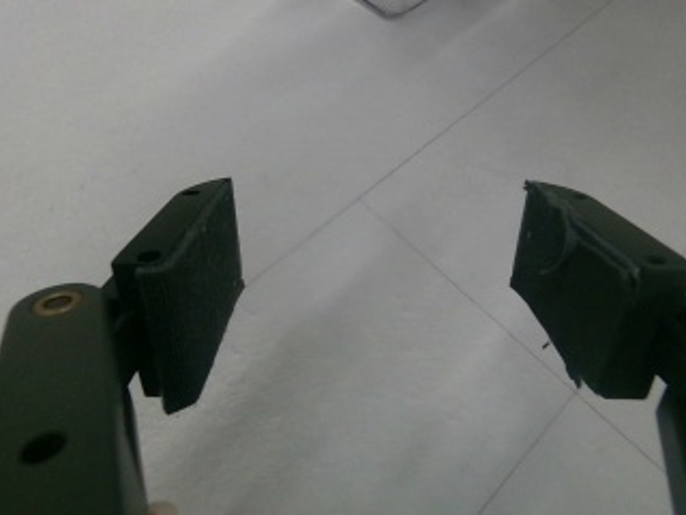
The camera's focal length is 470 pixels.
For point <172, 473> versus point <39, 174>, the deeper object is point <39, 174>.
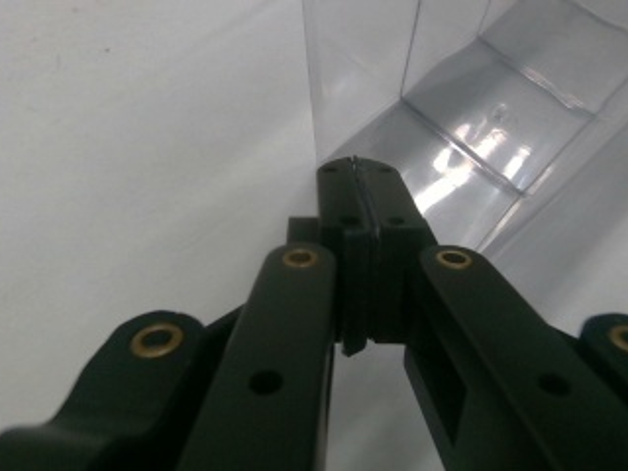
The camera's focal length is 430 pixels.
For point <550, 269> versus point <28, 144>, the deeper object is point <28, 144>.
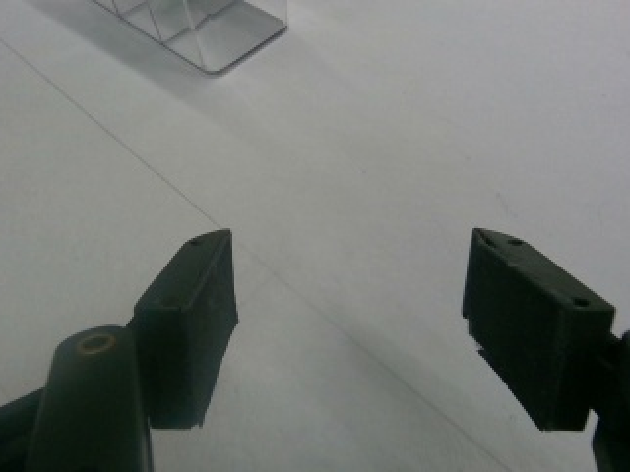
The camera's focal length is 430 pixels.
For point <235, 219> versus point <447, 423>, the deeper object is point <235, 219>.
